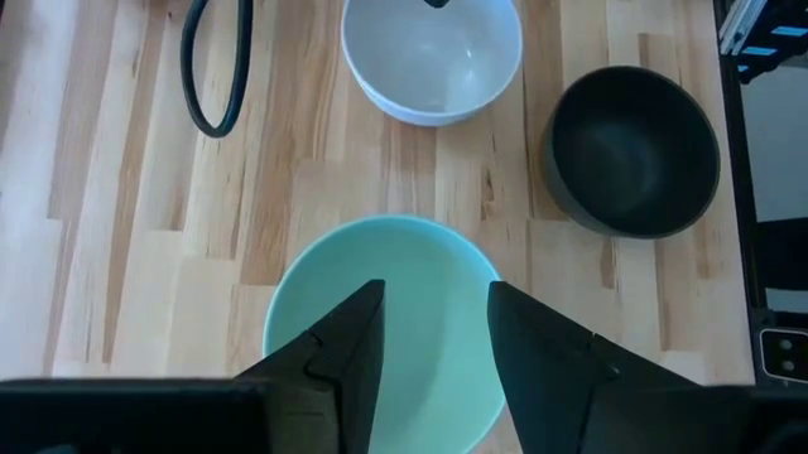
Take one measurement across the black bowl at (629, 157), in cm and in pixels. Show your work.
Real span ~ 15.5 cm
Opposite edges: (544, 141), (718, 162)
Span in pixels = sqrt((718 - 544)**2 + (162 - 141)**2) = 175 px
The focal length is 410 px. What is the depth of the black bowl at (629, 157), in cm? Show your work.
Distance = focal length * real span / span in pixels = 410 * 15.5 / 175 = 36.3 cm
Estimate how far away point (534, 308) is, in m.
0.09
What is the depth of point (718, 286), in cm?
41.2
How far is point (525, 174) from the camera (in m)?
0.41
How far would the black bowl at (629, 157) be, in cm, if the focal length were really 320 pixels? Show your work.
Distance = focal length * real span / span in pixels = 320 * 15.5 / 175 = 28.3 cm
